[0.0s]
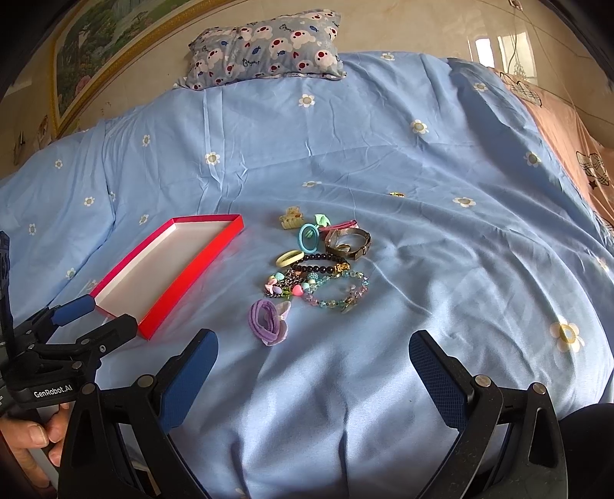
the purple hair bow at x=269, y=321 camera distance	207 millimeters
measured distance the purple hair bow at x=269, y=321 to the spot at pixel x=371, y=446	137 millimeters
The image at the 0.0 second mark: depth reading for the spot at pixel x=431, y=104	494 millimeters
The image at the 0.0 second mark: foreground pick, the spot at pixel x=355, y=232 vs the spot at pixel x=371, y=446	the spot at pixel x=371, y=446
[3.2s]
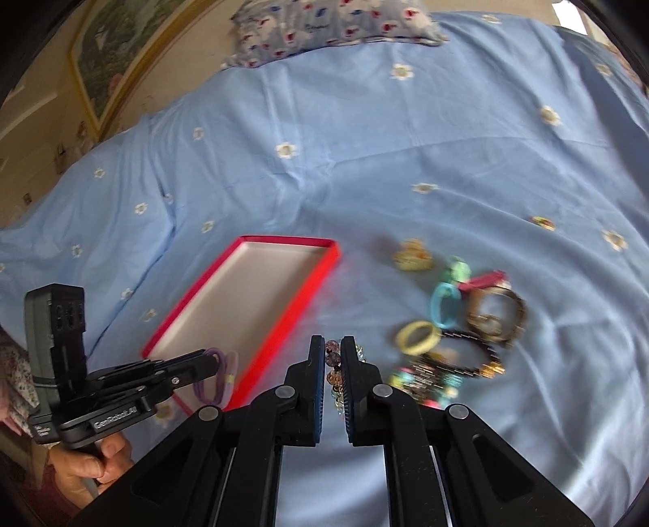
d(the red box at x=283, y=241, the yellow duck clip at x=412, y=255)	212 millimeters
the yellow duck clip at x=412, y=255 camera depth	268 millimeters
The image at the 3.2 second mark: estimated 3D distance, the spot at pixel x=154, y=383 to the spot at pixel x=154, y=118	1152 millimeters
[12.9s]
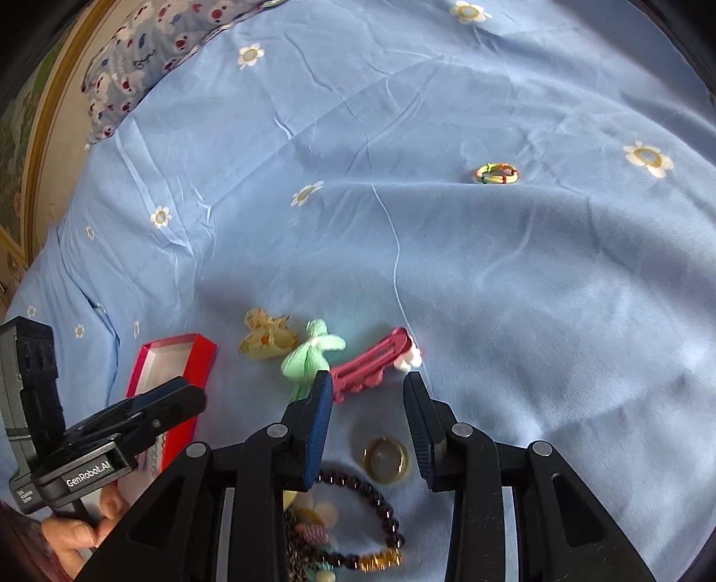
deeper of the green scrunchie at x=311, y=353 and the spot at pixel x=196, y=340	the spot at pixel x=196, y=340
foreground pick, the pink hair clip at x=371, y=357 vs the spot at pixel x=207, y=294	the pink hair clip at x=371, y=357
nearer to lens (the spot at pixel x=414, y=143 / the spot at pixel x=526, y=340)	the spot at pixel x=526, y=340
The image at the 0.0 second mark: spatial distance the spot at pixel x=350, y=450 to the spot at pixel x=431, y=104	753 millimeters
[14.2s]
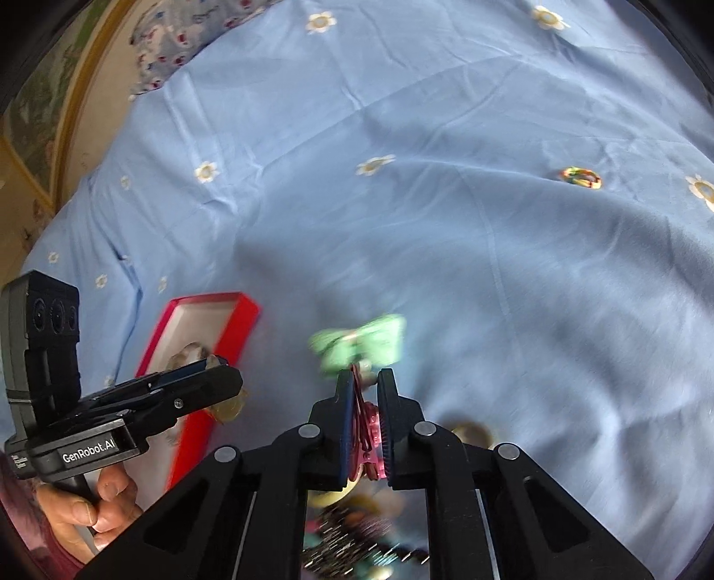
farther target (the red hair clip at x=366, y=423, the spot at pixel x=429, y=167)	the spot at pixel x=429, y=167
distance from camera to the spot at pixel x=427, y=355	137 millimeters
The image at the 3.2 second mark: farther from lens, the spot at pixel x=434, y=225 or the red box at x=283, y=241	the red box at x=283, y=241
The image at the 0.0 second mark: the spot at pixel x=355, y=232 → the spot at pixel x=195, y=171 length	555 millimeters
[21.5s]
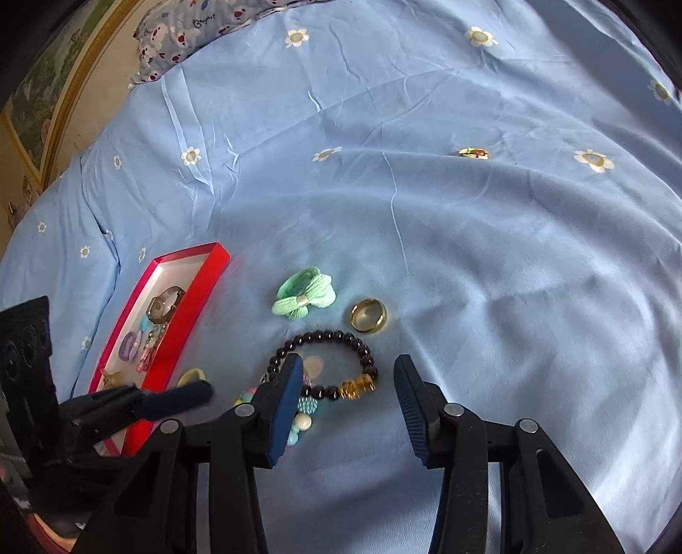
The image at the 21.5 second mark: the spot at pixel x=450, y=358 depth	120 millimeters
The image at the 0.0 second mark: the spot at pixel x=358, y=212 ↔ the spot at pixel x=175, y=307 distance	307 millimeters
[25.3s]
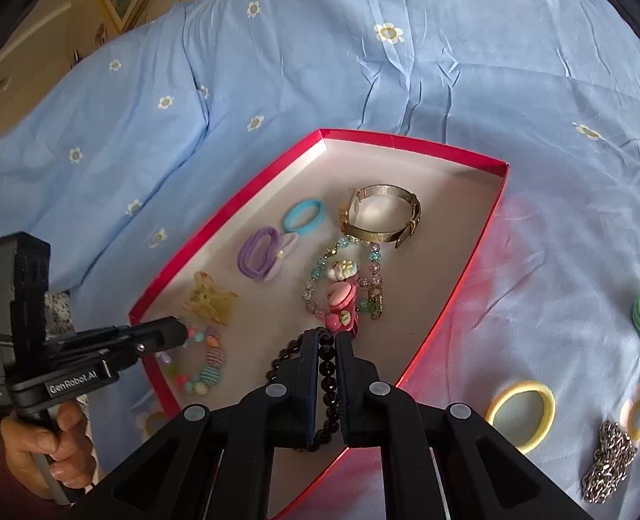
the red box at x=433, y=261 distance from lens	159 millimeters
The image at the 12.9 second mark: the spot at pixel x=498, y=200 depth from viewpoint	131 millimeters
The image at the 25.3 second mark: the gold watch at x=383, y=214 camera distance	200 millimeters
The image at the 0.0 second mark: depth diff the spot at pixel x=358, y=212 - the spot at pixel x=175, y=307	91 millimeters
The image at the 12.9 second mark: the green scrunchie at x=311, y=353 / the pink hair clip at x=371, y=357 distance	31 millimeters
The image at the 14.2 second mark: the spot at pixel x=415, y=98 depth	256 millimeters
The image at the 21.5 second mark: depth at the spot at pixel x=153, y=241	541 millimeters
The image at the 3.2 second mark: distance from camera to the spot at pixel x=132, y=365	161 millimeters
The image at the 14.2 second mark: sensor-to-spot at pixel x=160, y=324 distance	328 millimeters
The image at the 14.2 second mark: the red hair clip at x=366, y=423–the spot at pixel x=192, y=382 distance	91 millimeters
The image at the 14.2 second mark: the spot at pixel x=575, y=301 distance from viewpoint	98 millimeters
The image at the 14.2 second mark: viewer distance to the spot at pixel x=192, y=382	119 millimeters
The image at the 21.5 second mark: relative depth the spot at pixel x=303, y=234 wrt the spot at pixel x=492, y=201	85 millimeters
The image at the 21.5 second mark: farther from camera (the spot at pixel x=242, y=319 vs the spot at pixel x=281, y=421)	the spot at pixel x=242, y=319
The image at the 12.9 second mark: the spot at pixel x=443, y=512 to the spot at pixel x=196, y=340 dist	254 millimeters
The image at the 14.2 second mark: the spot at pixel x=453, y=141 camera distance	219 millimeters
